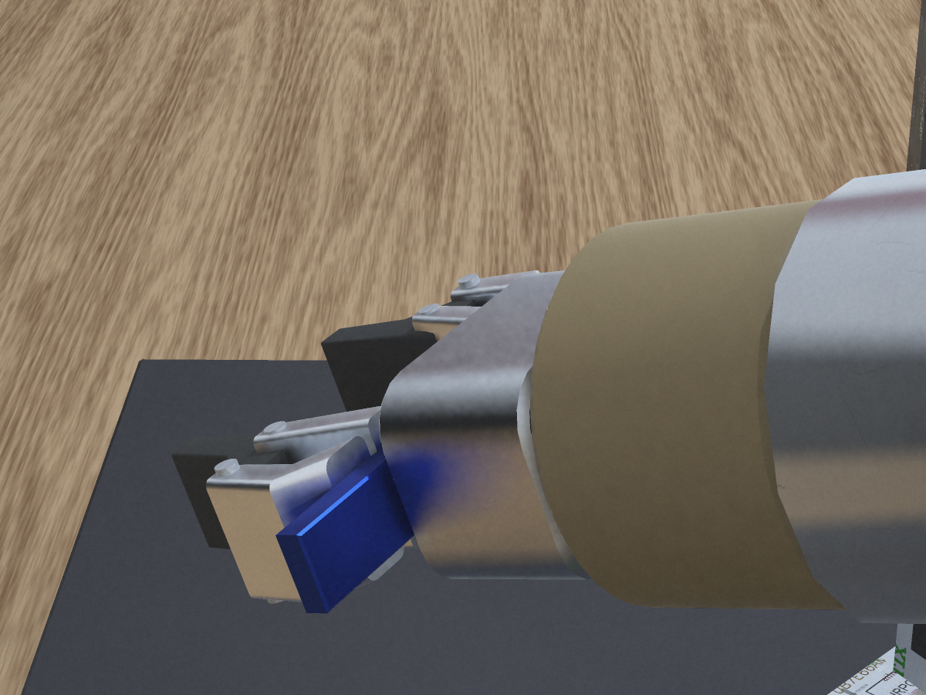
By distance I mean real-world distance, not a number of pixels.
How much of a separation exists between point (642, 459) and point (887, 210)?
2.22 inches

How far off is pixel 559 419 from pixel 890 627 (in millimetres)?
454

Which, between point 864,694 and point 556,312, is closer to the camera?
point 556,312

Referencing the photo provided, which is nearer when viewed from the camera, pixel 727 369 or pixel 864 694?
pixel 727 369

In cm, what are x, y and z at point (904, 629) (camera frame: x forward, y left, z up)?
(63.1, -12.8, -8.2)

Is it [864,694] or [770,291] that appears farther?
[864,694]

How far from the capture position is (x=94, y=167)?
10.218 feet

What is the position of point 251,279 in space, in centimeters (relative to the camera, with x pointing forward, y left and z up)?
(274.1, 26.6, 8.5)

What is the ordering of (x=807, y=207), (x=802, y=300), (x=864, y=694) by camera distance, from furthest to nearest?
(x=864, y=694) > (x=807, y=207) > (x=802, y=300)

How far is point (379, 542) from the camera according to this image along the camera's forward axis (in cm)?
39.3

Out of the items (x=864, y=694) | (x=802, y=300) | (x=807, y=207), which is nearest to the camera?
(x=802, y=300)

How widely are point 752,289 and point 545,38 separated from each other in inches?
132.81

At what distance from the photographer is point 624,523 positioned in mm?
364

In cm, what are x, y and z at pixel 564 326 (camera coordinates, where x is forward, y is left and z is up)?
(37.0, -1.7, 0.4)

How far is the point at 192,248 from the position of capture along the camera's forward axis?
2.837 meters

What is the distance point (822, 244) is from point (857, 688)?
0.408 meters

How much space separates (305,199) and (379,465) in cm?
261.9

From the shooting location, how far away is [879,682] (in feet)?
2.381

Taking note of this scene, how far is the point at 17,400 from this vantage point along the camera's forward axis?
2.431 m

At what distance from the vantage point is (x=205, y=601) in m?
0.806

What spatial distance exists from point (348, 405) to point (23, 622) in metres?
1.605

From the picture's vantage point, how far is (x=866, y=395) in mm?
327

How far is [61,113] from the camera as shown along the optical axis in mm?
3328
